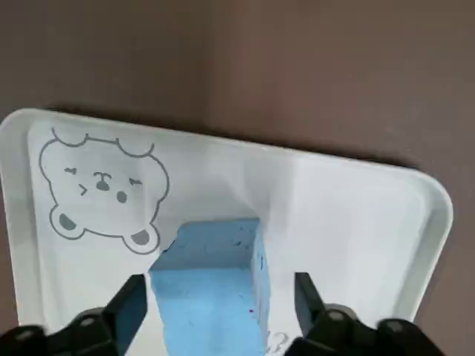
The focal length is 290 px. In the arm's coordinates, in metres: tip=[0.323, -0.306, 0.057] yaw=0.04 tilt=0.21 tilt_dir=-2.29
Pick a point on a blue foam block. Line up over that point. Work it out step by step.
Blue foam block: at (211, 279)
Spot straight below the gripper: (222, 279)
Error right in the picture ≈ -0.003 m
Error up in the picture ≈ 0.007 m
Picture right, in the arm's axes = (cos(yaw), sin(yaw)) = (cos(0.04), sin(0.04)) = (0.999, 0.040)
Picture up, in the arm's axes = (-sin(yaw), cos(yaw)) = (-0.040, 0.999)
Move = error right × picture right + error up × picture up = -0.003 × (0.999, 0.040) + 0.007 × (-0.040, 0.999) = (-0.003, 0.007) m
Goal = tip + move = (0.323, -0.306) + (-0.003, 0.007) = (0.320, -0.299) m
Length of the move = √((-0.003)² + 0.007²) = 0.008 m
Lined up before the move (within 0.02 m)? 0.008 < 0.02, so yes
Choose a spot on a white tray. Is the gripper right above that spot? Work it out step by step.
White tray: at (349, 216)
Spot straight below the gripper: (222, 279)
Error right in the picture ≈ 0.077 m
Error up in the picture ≈ 0.018 m
Picture right, in the arm's axes = (cos(yaw), sin(yaw)) = (cos(0.04), sin(0.04)) = (0.999, 0.040)
Picture up, in the arm's axes = (-sin(yaw), cos(yaw)) = (-0.040, 0.999)
Move = error right × picture right + error up × picture up = 0.077 × (0.999, 0.040) + 0.018 × (-0.040, 0.999) = (0.076, 0.021) m
Goal = tip + move = (0.323, -0.306) + (0.076, 0.021) = (0.399, -0.285) m
Length of the move = √(0.076² + 0.021²) = 0.079 m
Lined up (within 0.02 m)? 0.079 ≥ 0.02, so no
